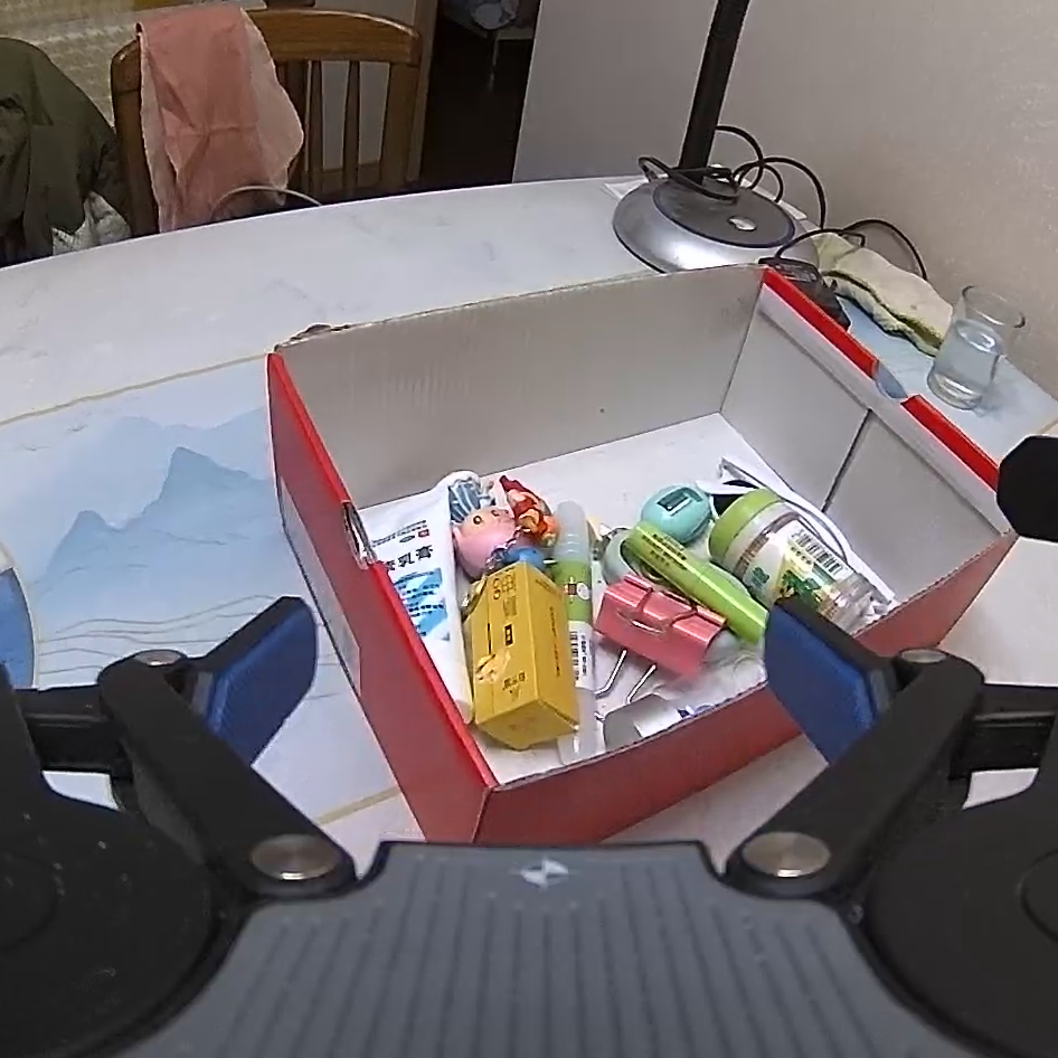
**Question:** Where would you grab the desk lamp, its left or right side, to pull it in toward the middle of the image?
A. right B. left
**Answer:** B.

**Question:** Turn this picture through a full turn: is the desk lamp then on the right or left of it?
A. left B. right
**Answer:** B.

